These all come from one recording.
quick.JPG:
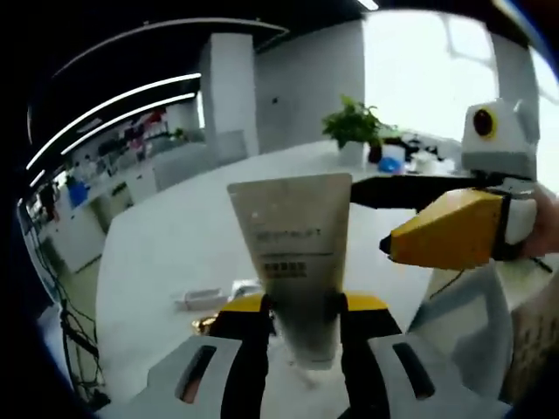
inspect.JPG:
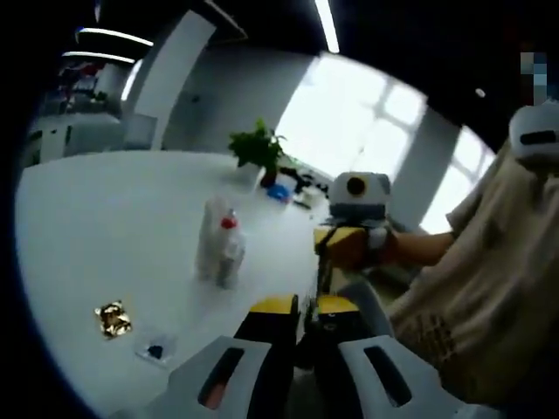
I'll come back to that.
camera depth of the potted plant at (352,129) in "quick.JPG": 33.9 in
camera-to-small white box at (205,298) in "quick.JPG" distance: 11.7 in
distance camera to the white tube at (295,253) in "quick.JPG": 3.5 in
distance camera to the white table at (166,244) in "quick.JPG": 18.3 in
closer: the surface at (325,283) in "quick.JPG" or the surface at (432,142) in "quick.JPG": The surface at (325,283) in "quick.JPG"
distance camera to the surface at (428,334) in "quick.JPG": 8.4 in
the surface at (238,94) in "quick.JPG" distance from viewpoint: 87.5 in
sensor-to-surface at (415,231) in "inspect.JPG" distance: 86.2 in
